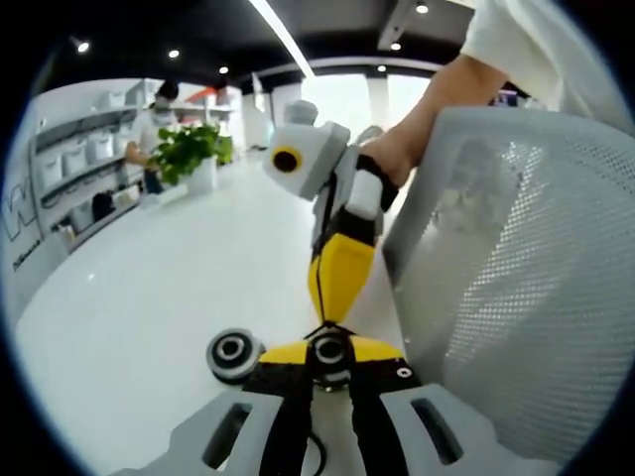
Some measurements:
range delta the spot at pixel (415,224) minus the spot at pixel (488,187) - 3.7 in.
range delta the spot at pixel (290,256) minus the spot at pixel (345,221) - 5.1 in.
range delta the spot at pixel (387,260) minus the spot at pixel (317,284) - 5.2 in.
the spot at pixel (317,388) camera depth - 4.4 in.
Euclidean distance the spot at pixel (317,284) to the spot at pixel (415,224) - 6.1 in.
